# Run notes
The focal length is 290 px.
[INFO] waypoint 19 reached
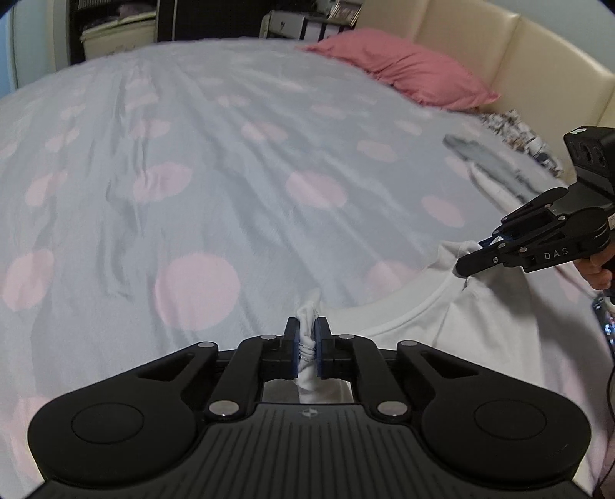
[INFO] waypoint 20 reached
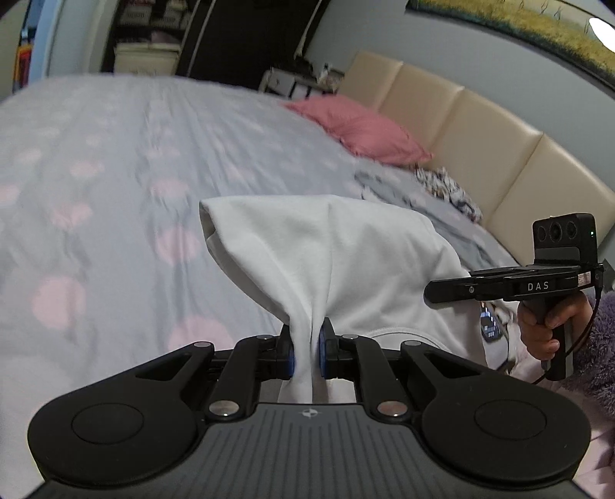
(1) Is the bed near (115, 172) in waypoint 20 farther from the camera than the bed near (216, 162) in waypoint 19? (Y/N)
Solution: Y
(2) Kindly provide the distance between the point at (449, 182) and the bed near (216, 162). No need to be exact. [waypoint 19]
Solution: 37 centimetres
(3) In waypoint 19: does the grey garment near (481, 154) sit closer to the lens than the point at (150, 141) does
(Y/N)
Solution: N
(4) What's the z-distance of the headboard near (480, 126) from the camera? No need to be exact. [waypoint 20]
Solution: 109 centimetres
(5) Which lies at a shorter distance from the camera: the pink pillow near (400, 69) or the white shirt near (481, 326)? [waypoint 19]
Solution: the white shirt
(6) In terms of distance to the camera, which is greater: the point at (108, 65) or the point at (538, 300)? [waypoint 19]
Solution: the point at (108, 65)
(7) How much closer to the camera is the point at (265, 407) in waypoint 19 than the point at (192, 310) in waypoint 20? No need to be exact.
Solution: 24 centimetres
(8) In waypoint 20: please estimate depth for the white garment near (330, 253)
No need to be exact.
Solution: 17 centimetres
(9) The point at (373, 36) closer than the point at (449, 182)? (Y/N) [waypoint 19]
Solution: N
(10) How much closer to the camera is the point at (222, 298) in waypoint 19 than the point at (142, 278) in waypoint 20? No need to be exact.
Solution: 9 centimetres
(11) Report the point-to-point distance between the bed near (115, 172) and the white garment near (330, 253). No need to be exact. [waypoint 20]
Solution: 48 centimetres
